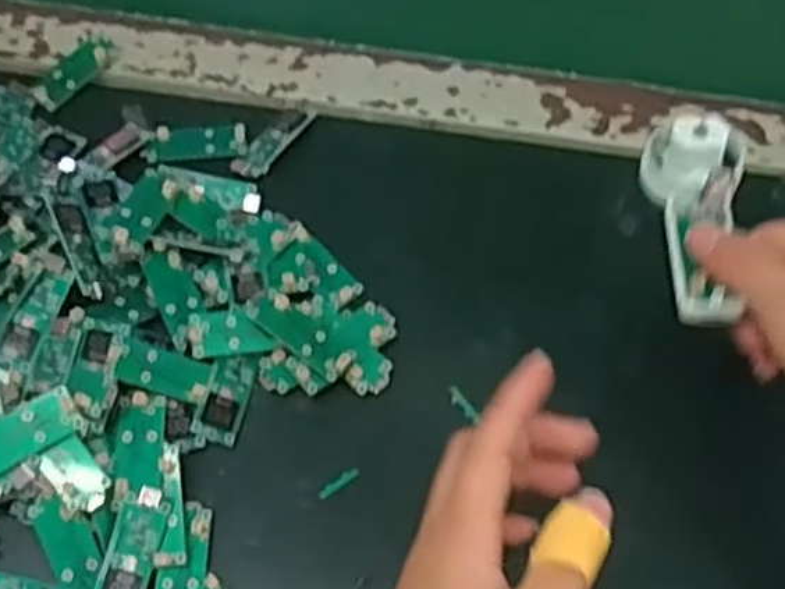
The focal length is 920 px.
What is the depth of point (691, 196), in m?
0.35
